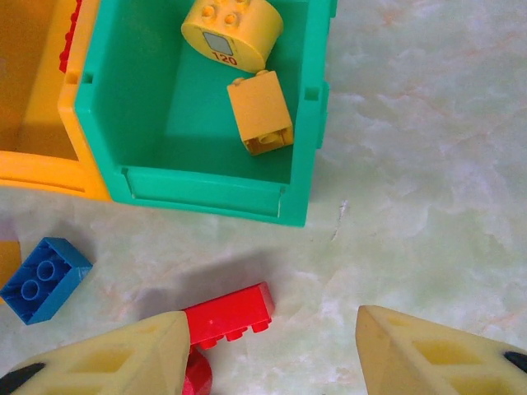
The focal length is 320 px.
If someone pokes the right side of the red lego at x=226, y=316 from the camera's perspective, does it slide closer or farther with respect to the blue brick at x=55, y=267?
closer
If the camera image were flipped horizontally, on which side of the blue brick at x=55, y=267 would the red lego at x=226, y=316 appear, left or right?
left
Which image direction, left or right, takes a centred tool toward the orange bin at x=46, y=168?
left
